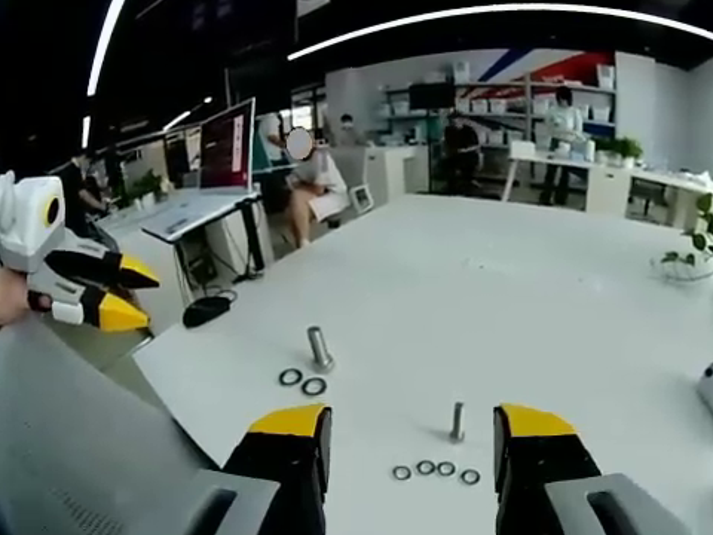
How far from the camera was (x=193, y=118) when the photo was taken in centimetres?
480.6

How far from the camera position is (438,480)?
0.245 m

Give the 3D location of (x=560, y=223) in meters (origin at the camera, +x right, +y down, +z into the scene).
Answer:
(0.629, -0.141, 0.823)

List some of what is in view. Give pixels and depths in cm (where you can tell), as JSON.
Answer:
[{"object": "small dark ring washer", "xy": [447, 468]}, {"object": "upright grey threaded stud", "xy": [458, 421], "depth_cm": 27.1}]

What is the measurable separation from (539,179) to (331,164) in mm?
3543

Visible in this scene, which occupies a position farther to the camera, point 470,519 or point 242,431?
point 242,431

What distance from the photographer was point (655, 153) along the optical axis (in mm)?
2905

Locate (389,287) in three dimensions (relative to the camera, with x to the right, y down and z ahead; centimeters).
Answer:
(6.5, 3.9, 61.0)

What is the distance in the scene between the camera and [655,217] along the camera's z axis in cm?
250.3

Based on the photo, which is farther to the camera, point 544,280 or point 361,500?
point 544,280

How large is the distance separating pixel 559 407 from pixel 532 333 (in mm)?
151

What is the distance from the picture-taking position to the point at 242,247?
7.492ft

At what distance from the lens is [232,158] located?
0.773m

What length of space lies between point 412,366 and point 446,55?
610.1cm

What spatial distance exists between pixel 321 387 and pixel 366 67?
21.925ft

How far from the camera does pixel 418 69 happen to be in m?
5.067

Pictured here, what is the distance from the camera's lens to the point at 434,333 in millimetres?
461

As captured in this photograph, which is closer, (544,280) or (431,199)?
(544,280)
